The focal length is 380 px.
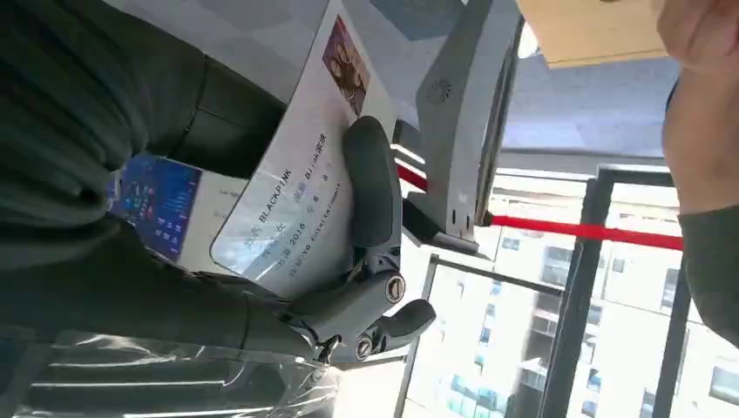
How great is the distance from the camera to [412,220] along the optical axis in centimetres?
114.5

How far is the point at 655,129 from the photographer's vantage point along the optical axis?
216.9 cm

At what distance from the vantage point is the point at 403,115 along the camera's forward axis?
3117 mm

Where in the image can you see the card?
[306, 174]
